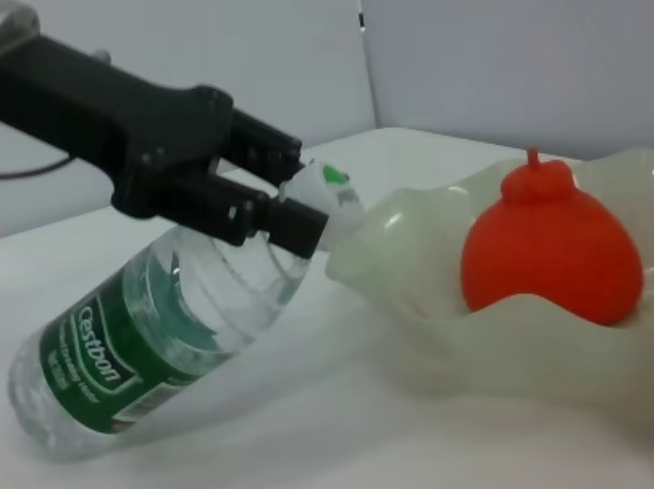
the bottle at (x=192, y=300) broader than 5 in
Answer yes or no.
Answer: no
Please tell me the depth of the bottle at (x=192, y=300) as seen from the camera. Use inches.
Answer: 15.1
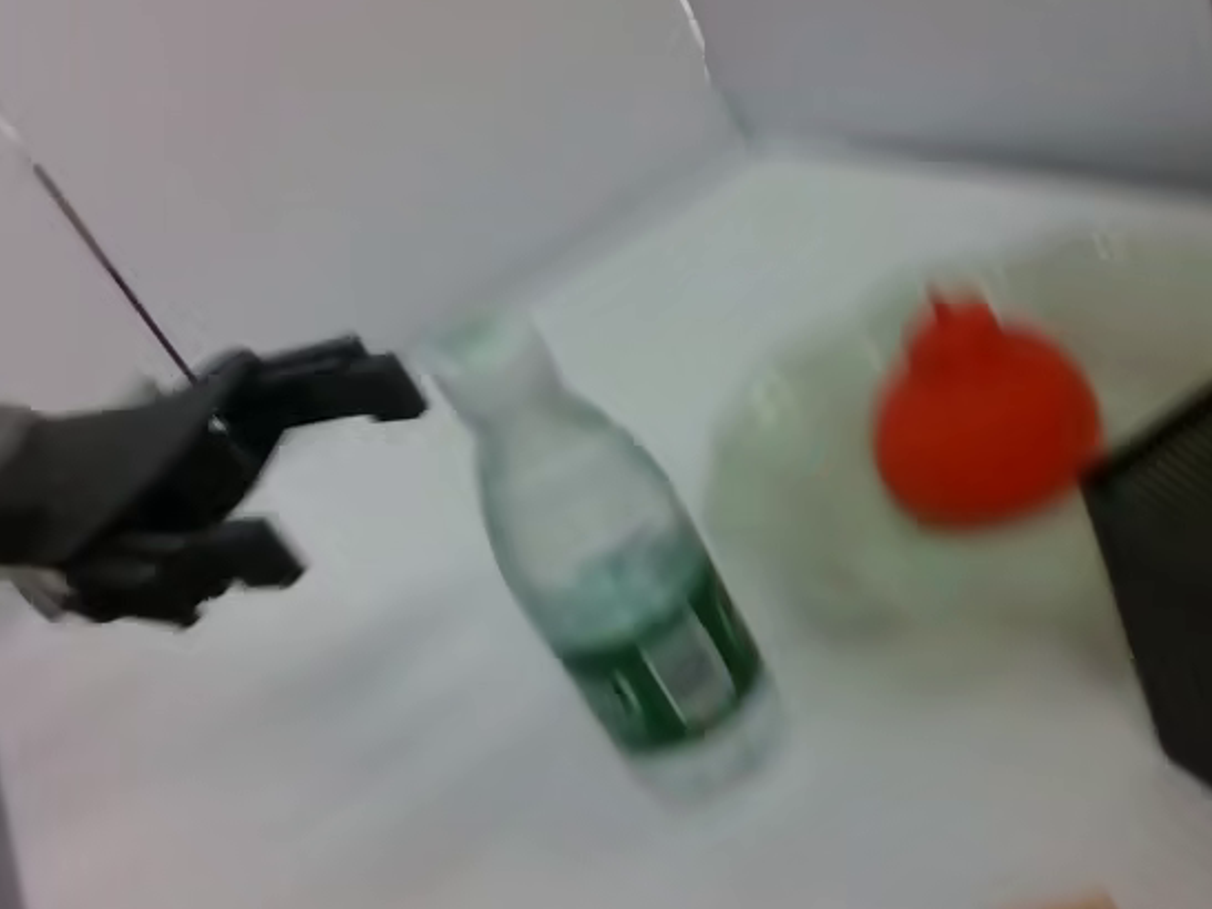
Please tell me the depth of the bottle as seen from the camera. Use inches.
Answer: 15.4
